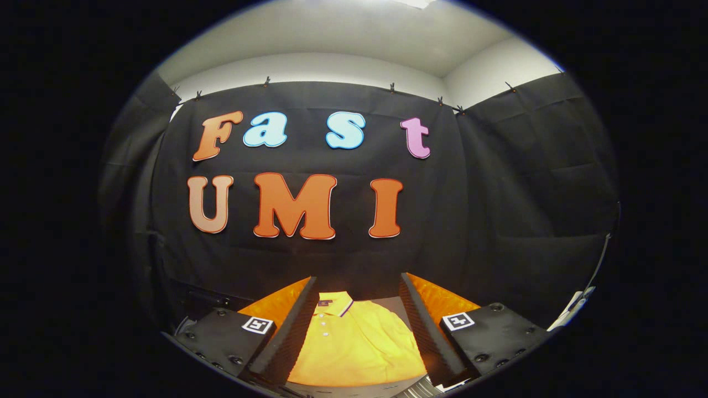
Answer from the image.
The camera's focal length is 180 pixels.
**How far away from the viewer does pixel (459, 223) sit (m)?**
Roughly 0.910 meters.

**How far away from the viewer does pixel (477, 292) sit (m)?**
Roughly 0.776 meters.

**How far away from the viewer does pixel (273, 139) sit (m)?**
Roughly 0.752 meters.

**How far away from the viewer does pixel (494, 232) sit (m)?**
Roughly 0.769 meters.

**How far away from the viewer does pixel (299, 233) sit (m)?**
Roughly 0.750 meters.

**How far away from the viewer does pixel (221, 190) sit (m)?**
Roughly 0.676 meters.

